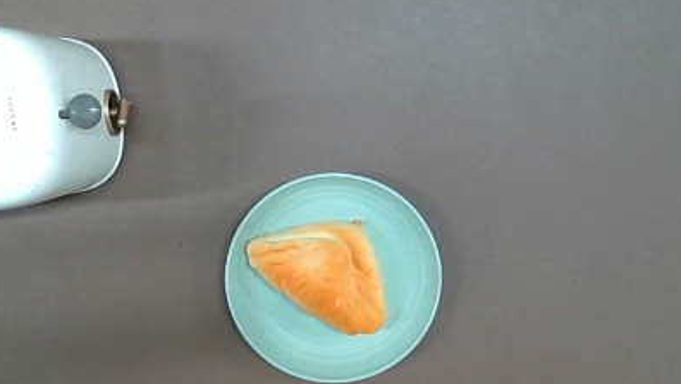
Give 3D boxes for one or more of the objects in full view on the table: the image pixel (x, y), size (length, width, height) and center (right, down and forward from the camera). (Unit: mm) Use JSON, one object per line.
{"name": "light green plate", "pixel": [284, 336], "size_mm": [198, 193, 17], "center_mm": [-6, 82, 620]}

